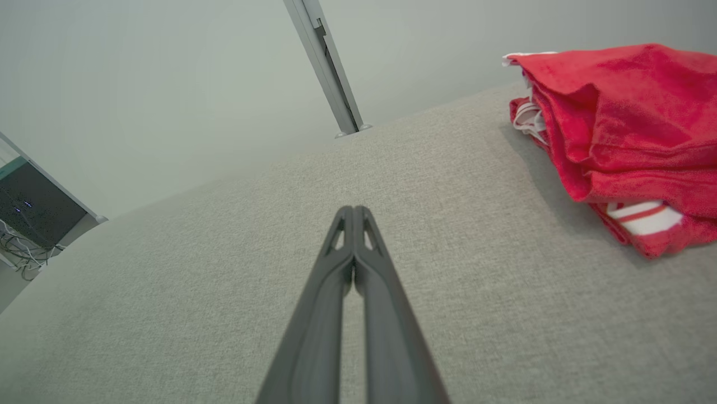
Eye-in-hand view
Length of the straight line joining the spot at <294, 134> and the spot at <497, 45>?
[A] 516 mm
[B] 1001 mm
[A]
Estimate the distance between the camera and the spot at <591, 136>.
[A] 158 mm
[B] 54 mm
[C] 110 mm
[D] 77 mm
[A]
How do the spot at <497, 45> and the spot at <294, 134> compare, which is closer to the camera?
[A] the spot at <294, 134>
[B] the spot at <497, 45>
[B]
